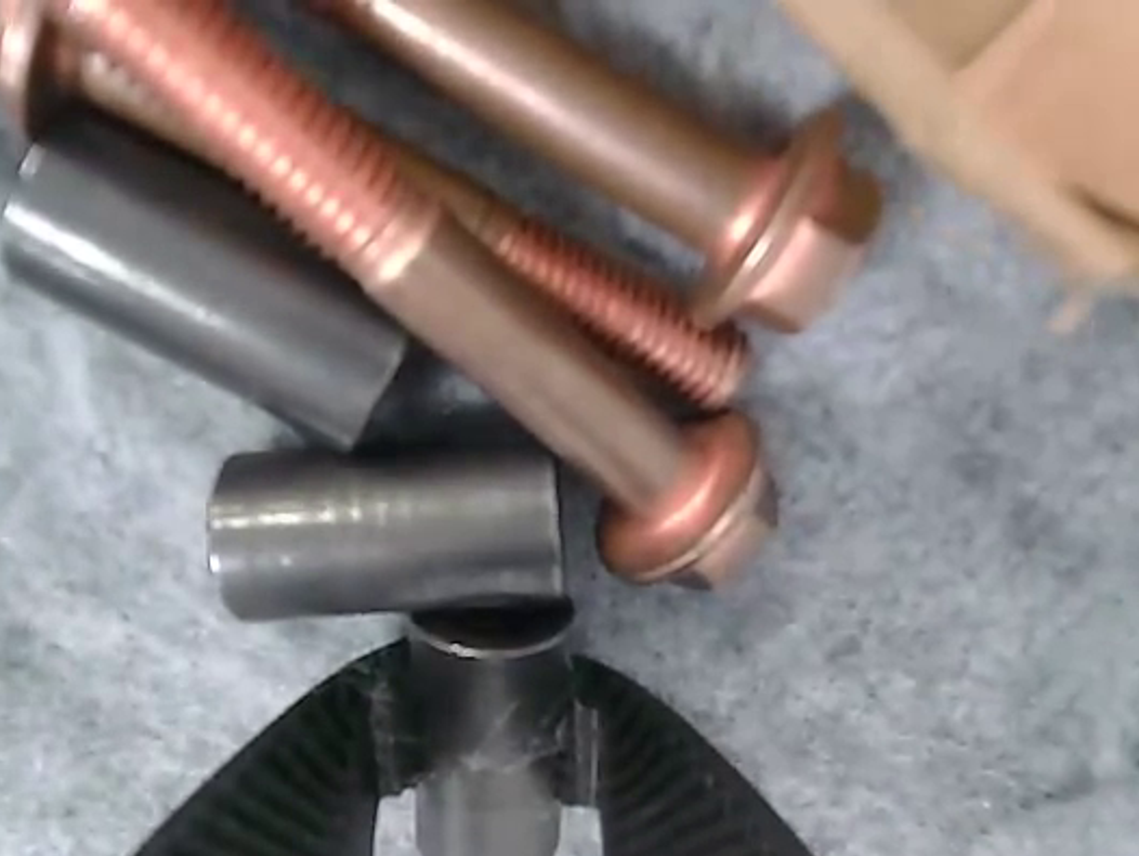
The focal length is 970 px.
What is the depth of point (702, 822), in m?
0.097
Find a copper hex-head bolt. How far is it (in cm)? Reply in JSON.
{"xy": [782, 226], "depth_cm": 8.3}
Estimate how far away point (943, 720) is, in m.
0.125
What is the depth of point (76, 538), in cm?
11.5
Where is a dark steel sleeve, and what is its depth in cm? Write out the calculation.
Pixel: (124, 228)
Edge pixels: (20, 175), (393, 374)
Apparent size = sqrt((393 - 20)^2 + (374 - 175)^2) = 423 px
True size ≈ 3.5 cm
Distance from the camera = focal length * true size / apparent size = 970 * 3.5 / 423 = 8.0 cm
